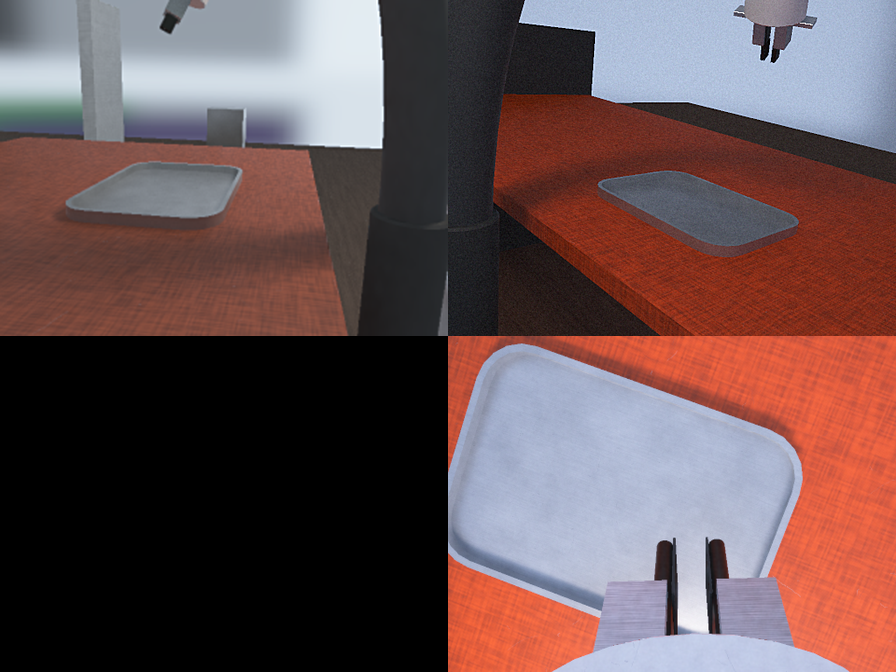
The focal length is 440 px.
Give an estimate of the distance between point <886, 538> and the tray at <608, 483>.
0.243 m
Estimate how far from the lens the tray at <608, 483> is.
0.383 m
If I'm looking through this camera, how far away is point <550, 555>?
0.394 m
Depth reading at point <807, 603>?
0.375 m
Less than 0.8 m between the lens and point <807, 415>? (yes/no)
yes
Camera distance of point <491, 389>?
0.387 m
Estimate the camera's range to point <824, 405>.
0.360 m
